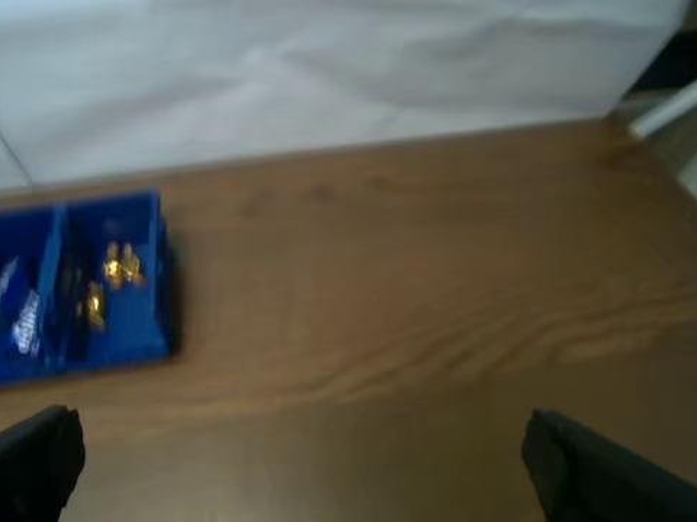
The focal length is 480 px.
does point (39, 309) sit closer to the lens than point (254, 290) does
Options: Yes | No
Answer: Yes
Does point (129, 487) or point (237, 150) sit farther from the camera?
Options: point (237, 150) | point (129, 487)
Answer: point (237, 150)
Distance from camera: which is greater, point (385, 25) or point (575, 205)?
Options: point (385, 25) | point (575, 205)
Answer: point (575, 205)
